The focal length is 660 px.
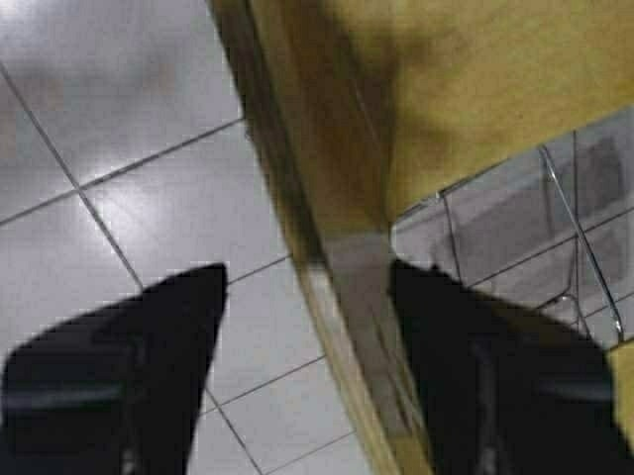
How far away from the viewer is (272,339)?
127.2 centimetres

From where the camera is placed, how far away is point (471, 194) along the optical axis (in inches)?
46.56

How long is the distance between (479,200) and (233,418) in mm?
647

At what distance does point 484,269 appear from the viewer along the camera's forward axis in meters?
1.31

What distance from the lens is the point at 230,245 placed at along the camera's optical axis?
44.27 inches

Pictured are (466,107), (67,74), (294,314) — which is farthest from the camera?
(294,314)

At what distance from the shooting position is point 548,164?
3.930 feet

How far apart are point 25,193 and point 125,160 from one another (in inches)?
5.96

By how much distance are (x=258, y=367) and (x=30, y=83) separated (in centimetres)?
67.1

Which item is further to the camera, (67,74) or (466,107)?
(67,74)

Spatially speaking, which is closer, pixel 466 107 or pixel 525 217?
pixel 466 107

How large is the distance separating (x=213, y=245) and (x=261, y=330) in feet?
0.72

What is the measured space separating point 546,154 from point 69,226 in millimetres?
820

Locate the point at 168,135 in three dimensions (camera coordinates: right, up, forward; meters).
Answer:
(-0.221, 0.183, 0.981)

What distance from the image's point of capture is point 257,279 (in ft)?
3.87

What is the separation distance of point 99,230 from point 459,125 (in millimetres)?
621

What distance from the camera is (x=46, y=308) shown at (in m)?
1.09

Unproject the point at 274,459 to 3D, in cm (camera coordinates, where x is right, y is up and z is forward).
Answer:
(-9.2, -44.1, 143.0)

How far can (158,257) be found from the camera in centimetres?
109.5

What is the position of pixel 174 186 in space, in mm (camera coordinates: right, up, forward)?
(-224, 112, 1033)

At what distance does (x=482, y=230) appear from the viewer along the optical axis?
4.094ft

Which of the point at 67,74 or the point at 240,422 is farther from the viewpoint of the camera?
the point at 240,422

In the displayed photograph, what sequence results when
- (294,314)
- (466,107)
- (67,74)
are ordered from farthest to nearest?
(294,314)
(67,74)
(466,107)
